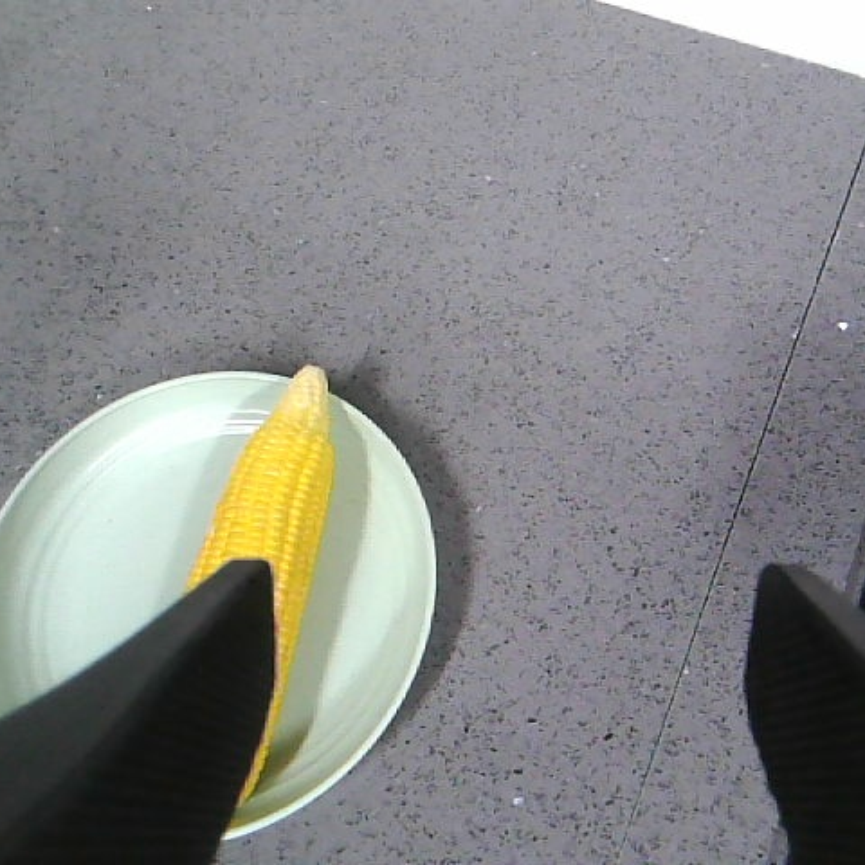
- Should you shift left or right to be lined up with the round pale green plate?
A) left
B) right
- A
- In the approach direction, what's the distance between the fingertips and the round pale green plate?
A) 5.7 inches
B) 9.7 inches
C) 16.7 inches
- B
